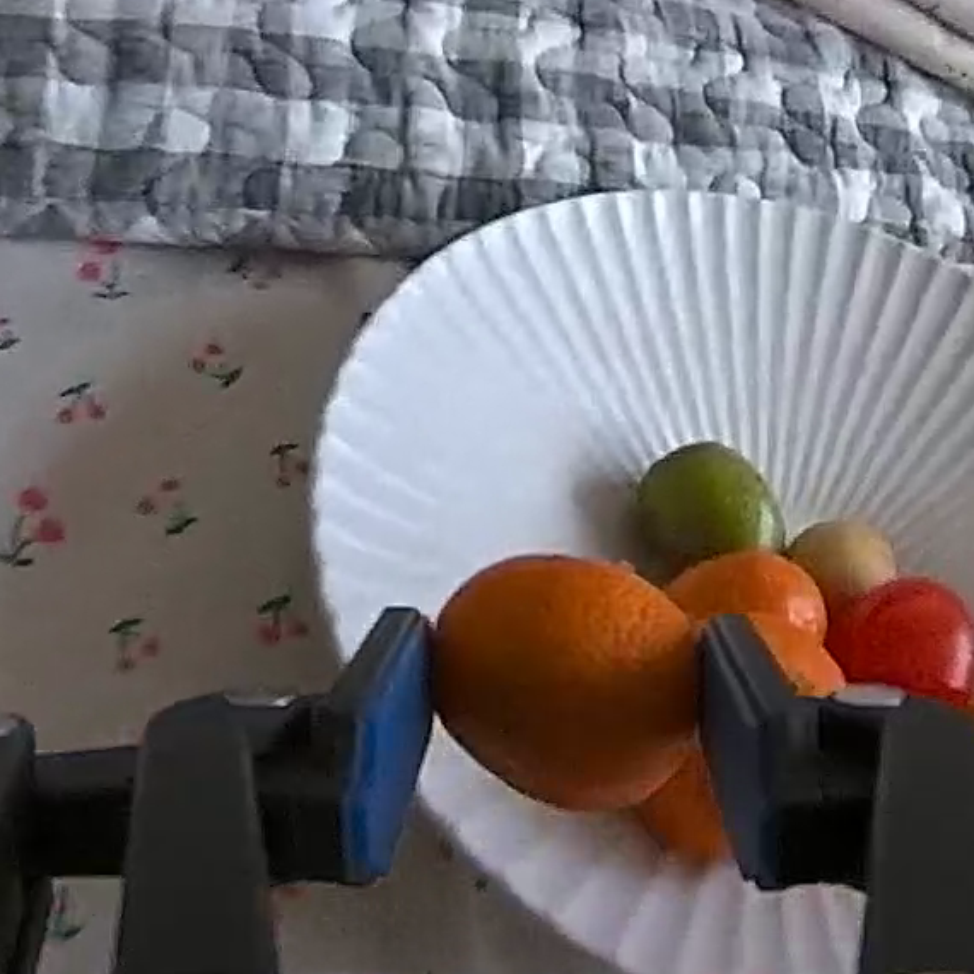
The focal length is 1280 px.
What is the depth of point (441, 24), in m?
0.340
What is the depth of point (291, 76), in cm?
32.0
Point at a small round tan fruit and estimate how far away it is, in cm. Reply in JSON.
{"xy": [844, 552], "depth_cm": 26.7}
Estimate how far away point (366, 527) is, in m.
0.230
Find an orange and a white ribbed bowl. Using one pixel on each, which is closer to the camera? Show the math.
Orange: pixel (561, 660), depth ≈ 13.7 cm
White ribbed bowl: pixel (588, 337), depth ≈ 29.8 cm
Compare the depths: 13.7 < 29.8
Closer: orange
